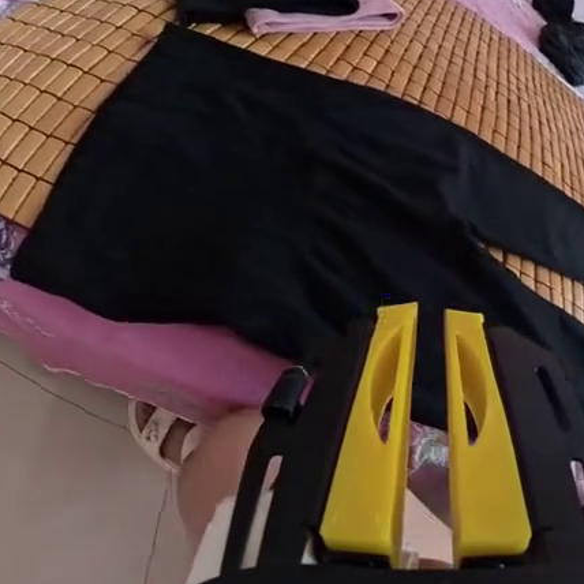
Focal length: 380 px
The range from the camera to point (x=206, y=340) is two hundred seventy-two millimetres.
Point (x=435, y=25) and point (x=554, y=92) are three hundred thirteen millimetres apart.
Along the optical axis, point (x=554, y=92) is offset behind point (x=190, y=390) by three hundred thirty-five millimetres.
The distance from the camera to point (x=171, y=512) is six hundred twenty-five millimetres.
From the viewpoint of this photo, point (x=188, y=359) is two hundred seventy-four millimetres away.
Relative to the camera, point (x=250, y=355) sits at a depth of two hundred seventy-two millimetres.
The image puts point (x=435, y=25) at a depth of five hundred fifty-three millimetres.
